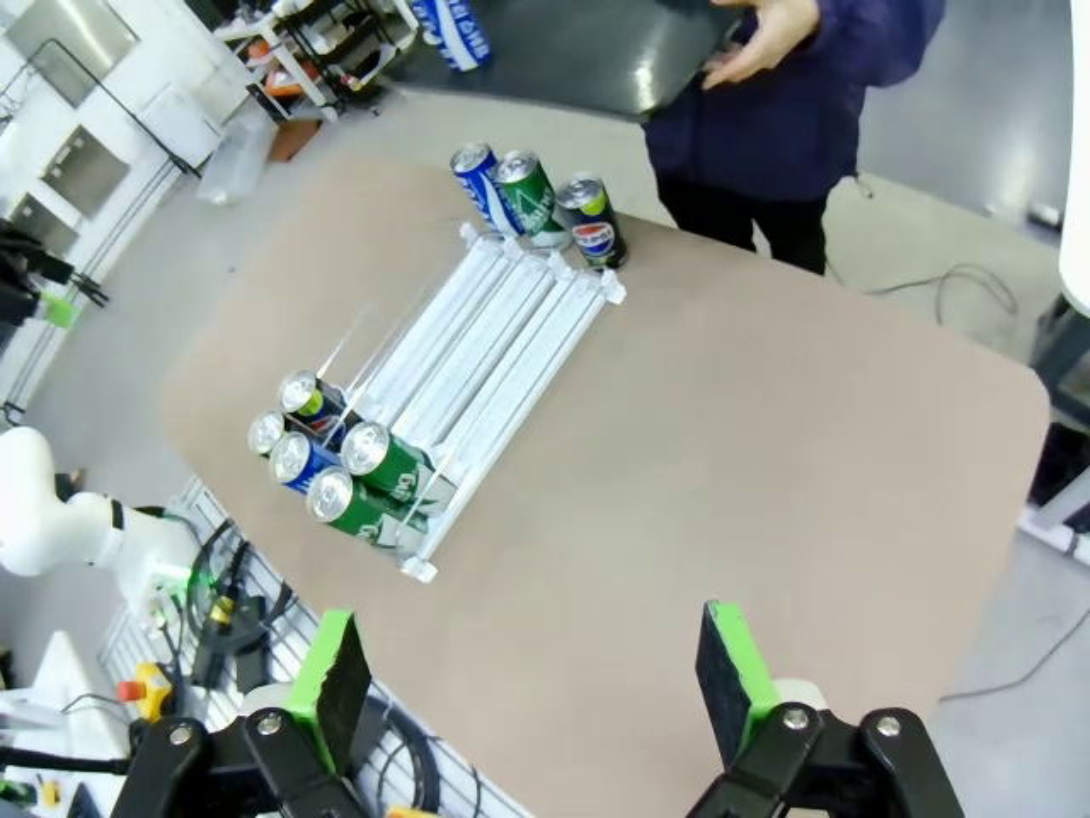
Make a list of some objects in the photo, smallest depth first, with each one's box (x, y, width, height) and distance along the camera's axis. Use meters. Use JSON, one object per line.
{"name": "green soda can", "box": [307, 467, 119, 85], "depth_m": 0.515}
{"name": "green soda can", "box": [341, 423, 115, 93], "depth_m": 0.521}
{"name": "blue soda can", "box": [269, 431, 70, 63], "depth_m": 0.552}
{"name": "black pepsi can", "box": [557, 174, 71, 95], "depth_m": 0.599}
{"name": "green soda can", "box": [496, 152, 76, 99], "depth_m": 0.632}
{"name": "blue soda can", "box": [450, 143, 73, 92], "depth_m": 0.659}
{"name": "white can rack", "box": [346, 223, 281, 360], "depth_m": 0.697}
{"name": "clear plastic bin", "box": [196, 107, 82, 99], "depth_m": 2.972}

